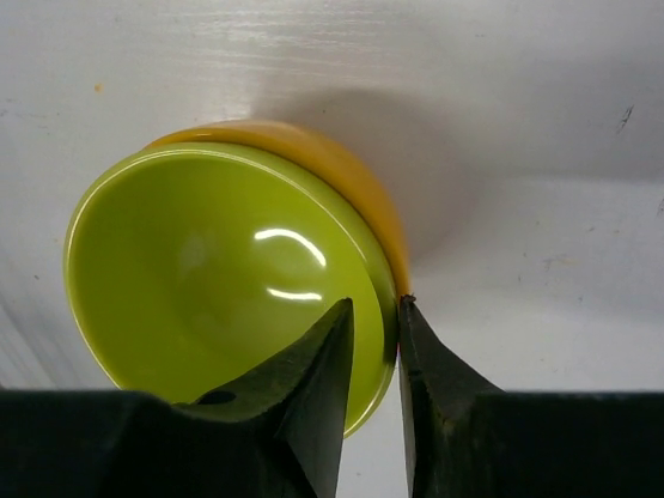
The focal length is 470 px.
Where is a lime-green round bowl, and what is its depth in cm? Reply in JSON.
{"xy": [209, 250], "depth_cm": 18.5}
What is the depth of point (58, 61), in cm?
19.9
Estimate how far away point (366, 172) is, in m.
0.179
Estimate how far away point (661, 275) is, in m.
0.192
